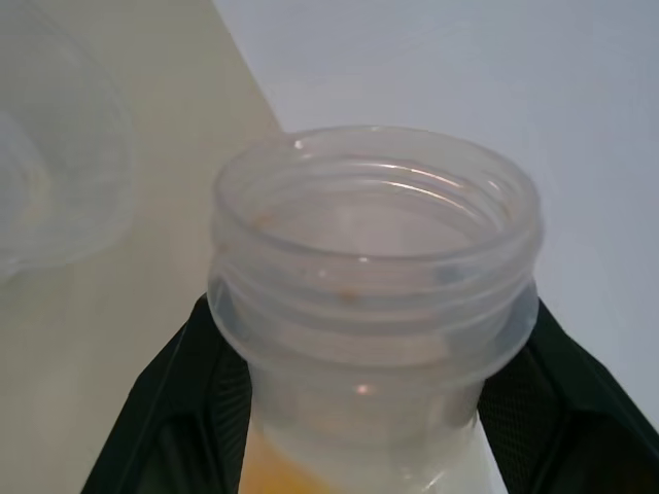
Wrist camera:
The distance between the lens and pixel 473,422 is 8 cm.
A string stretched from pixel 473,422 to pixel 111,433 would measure 7 cm.
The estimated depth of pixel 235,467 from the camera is 7 cm.
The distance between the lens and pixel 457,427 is 8 cm.
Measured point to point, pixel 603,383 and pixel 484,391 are 2 cm apart.
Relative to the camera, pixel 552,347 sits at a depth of 6 cm.
